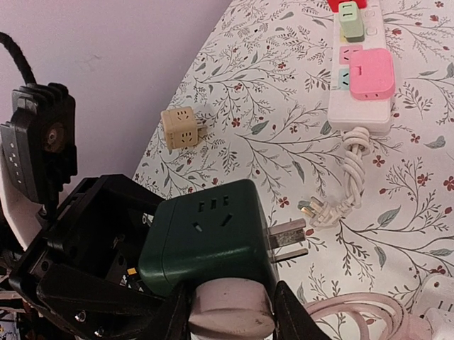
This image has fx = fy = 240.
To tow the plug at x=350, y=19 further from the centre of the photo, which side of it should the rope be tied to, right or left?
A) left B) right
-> B)
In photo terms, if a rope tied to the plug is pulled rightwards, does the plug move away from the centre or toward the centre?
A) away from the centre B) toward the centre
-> A)
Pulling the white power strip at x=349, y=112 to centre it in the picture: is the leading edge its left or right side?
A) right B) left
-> B)
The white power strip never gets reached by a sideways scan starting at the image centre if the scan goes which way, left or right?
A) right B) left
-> B)
